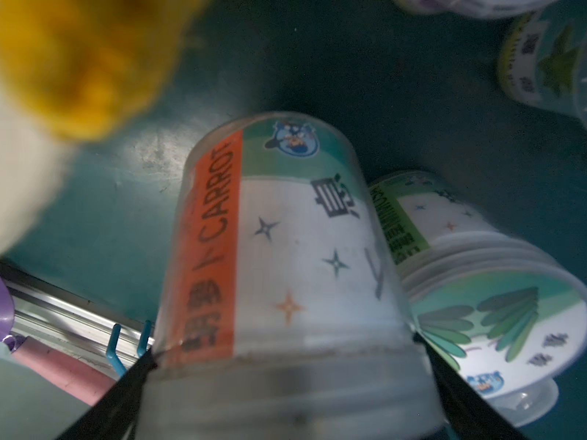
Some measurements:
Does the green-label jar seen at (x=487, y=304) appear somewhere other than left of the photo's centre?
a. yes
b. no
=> a
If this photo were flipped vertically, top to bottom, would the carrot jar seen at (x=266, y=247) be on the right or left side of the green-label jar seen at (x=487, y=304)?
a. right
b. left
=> b
